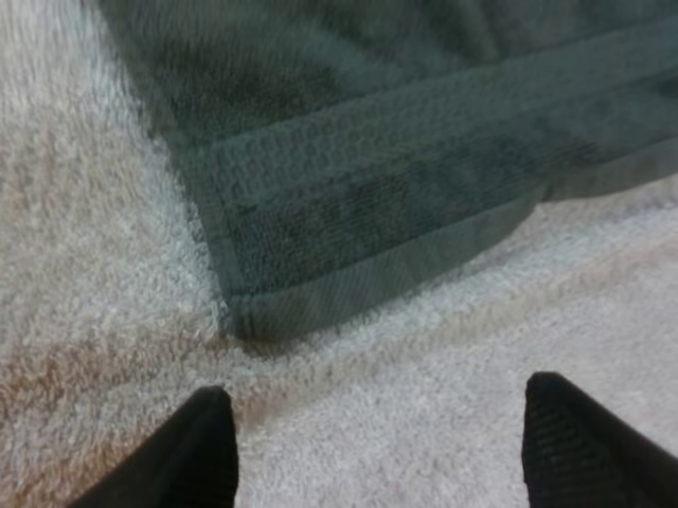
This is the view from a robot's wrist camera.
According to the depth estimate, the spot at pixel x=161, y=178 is 20.2 centimeters from the camera.
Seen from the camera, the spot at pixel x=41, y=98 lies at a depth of 19.1 centimeters.
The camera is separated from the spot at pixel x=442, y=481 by 23.2 centimeters.
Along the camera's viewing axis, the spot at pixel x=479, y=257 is 24.6 centimeters out.
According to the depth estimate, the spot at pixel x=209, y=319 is 20.3 centimeters from the camera.
